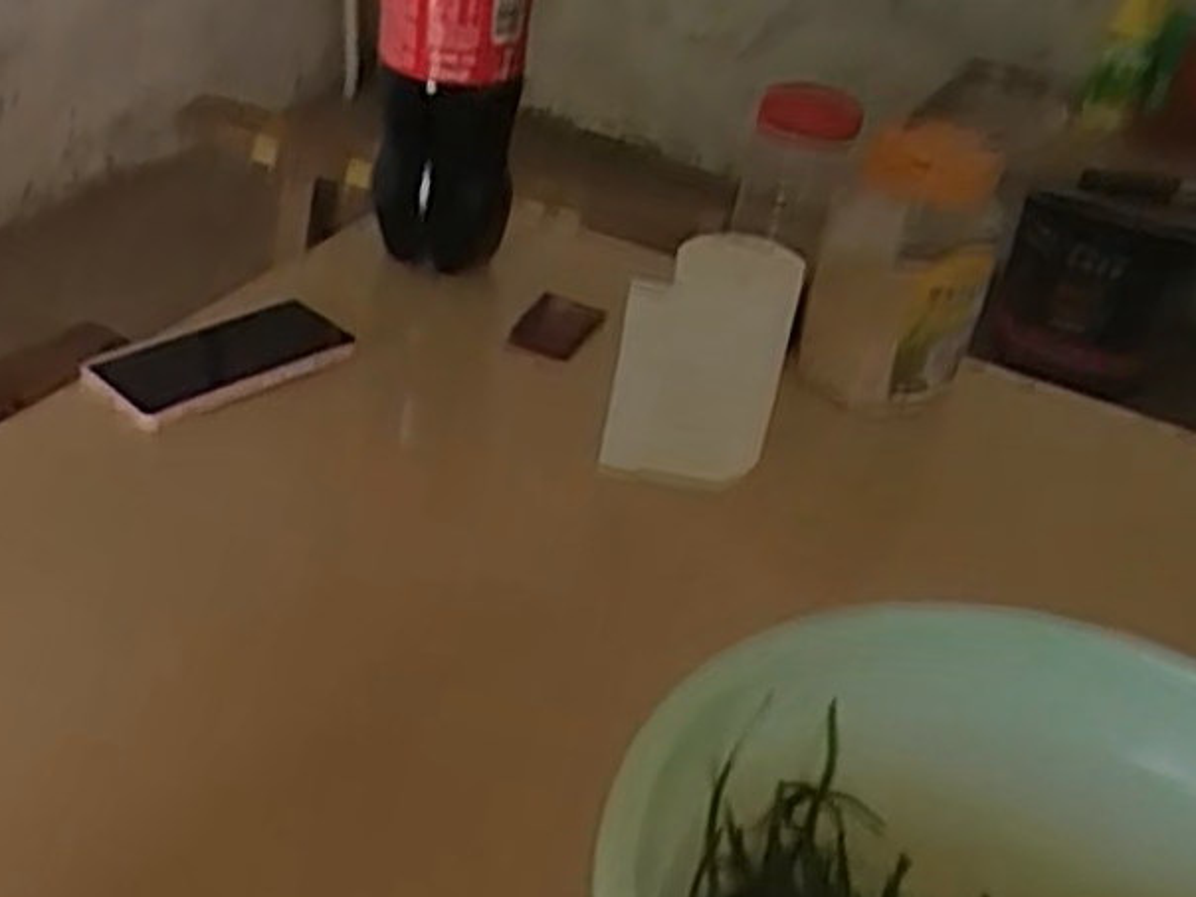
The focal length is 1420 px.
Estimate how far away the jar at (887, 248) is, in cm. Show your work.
Opposite edges: (951, 122), (857, 408)
True size ≈ 21.3 cm
Apparent size = sqrt((951 - 857)^2 + (408 - 122)^2) = 301 px
Distance = focal length * true size / apparent size = 1420 * 21.3 / 301 = 100.5 cm
